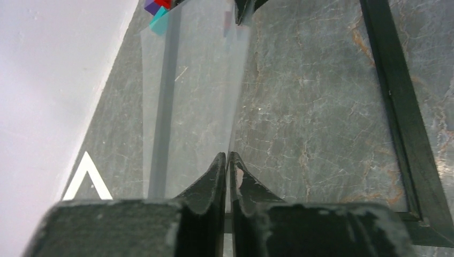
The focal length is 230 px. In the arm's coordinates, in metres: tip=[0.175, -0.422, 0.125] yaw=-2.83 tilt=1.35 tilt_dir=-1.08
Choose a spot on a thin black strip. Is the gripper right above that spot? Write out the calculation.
Thin black strip: at (431, 230)
Where the gripper would land: (296, 181)
Offset right in the image ~ 0.094 m
Offset up in the image ~ -0.045 m
Image right, in the arm's axes = (cos(yaw), sin(yaw)) = (cos(-2.83), sin(-2.83)) = (-0.952, -0.307)
Image up, in the arm's axes = (-sin(yaw), cos(yaw)) = (0.307, -0.952)
Move = offset right * image right + offset up * image up = 0.094 * (-0.952, -0.307) + (-0.045) * (0.307, -0.952) = (-0.103, 0.014) m
New position = tip + move = (0.175, -0.422) + (-0.103, 0.014) = (0.072, -0.408) m
Distance to move = sqrt((-0.103)**2 + 0.014**2) = 0.104 m
Lined up (within 0.02 m)? 0.104 >= 0.02, so no
